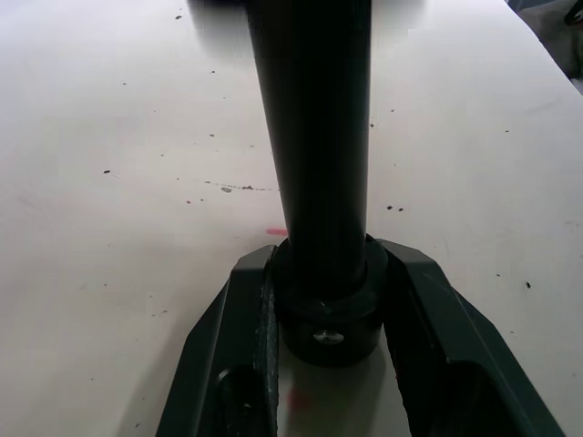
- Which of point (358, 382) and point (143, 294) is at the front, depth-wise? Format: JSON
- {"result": "point (358, 382)"}
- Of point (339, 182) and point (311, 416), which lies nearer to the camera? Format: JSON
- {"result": "point (339, 182)"}
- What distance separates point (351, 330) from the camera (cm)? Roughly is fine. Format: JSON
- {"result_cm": 8}
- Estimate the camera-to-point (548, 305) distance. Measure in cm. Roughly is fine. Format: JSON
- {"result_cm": 11}
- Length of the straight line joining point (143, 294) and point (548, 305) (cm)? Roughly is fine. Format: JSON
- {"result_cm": 13}
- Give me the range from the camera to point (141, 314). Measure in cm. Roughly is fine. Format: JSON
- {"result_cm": 11}
